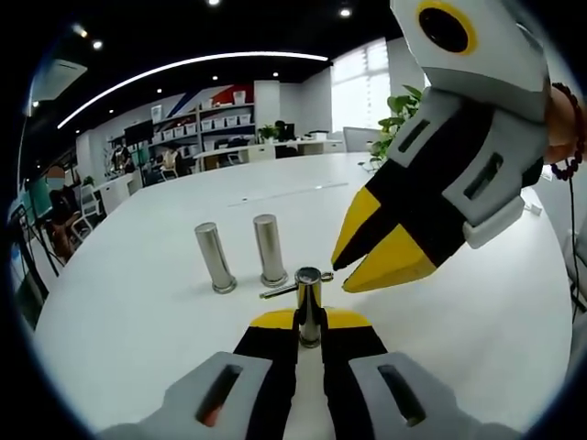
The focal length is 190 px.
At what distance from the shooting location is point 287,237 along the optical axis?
0.25 m

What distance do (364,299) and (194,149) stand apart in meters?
5.30

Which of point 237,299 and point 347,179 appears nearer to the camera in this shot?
point 237,299

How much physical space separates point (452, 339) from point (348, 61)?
184.91 inches

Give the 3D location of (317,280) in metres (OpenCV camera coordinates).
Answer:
(0.006, 0.029, 0.095)

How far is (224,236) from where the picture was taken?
0.26m

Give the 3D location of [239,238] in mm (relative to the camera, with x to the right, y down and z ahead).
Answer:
(-89, 21, 253)

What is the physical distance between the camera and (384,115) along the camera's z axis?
2720 millimetres

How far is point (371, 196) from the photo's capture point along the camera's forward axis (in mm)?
96

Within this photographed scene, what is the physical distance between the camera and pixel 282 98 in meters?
4.80

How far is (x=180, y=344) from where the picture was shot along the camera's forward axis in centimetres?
10.6

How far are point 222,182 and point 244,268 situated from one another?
17.74 inches

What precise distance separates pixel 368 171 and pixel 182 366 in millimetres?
680

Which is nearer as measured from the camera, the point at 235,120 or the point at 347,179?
the point at 347,179

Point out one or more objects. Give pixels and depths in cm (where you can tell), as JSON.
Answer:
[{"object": "gripped pin", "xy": [309, 297], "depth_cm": 9.7}, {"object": "cotter pin", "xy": [280, 290]}]

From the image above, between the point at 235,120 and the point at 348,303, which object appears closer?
the point at 348,303

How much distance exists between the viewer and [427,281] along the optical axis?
16.0 centimetres

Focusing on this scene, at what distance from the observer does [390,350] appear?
10.4 cm
